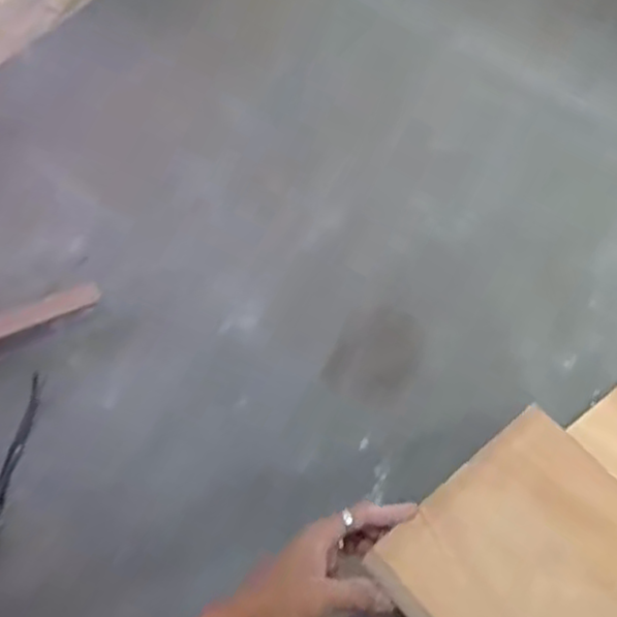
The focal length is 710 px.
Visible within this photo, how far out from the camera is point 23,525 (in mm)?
906

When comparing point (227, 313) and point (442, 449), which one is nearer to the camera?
point (442, 449)

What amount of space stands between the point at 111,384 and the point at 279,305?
0.231 meters

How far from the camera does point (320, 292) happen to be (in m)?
1.008

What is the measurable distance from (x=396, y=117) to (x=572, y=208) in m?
0.320

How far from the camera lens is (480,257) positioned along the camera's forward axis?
98.7 centimetres

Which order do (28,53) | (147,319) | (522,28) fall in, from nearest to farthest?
1. (147,319)
2. (522,28)
3. (28,53)

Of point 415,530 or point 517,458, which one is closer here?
point 415,530

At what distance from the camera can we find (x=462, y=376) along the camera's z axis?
3.005 feet

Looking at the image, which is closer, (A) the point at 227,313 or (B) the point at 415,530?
(B) the point at 415,530

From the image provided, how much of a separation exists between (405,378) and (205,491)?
0.905ft

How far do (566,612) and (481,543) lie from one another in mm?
88

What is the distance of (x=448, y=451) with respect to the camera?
87.9cm

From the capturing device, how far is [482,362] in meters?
0.919

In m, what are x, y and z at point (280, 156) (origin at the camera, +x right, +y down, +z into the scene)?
(-0.043, -0.244, 1.130)

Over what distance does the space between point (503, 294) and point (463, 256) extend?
0.263ft

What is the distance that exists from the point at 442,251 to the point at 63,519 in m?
0.571

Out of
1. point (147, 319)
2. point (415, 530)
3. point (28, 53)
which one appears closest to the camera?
point (415, 530)

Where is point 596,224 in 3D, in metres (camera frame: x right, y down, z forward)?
(0.426, -0.121, 0.998)

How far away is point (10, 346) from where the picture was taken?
99.3 cm

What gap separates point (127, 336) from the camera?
3.198 ft

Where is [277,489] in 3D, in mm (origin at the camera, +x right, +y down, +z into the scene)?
(-32, 212, 907)

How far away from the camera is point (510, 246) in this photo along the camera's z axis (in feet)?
3.249
